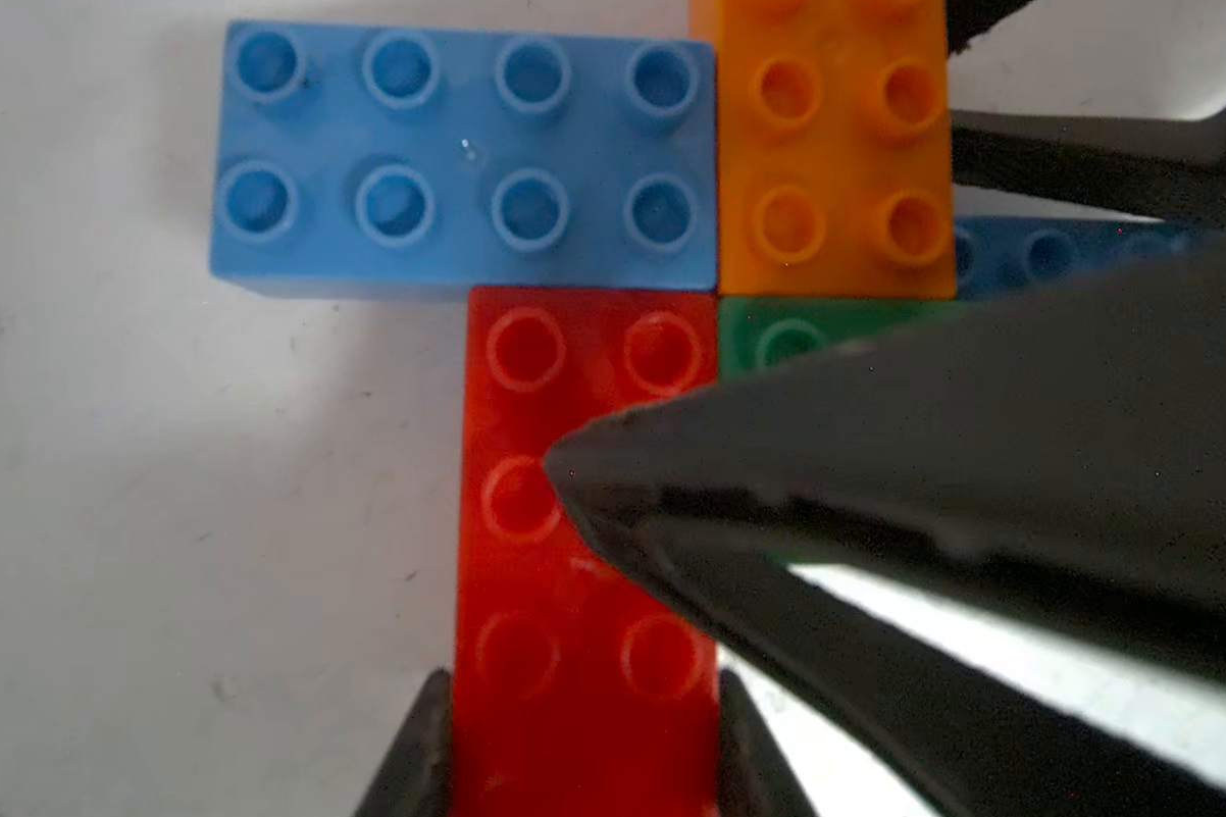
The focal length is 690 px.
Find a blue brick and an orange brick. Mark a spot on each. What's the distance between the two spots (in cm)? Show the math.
Blue brick: pixel (463, 160), depth ~ 8.6 cm
Orange brick: pixel (835, 53), depth ~ 9.0 cm
Offset in the image plane ~ 5.0 cm
Depth offset = 9.0 - 8.6 = 0.4 cm
Total distance = sqrt(offset in the image plane**2 + depth offset**2) = sqrt(5.0**2 + 0.4**2) = 5.0 cm
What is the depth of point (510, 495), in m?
0.082
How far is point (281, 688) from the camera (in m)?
0.115
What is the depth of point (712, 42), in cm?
9.3
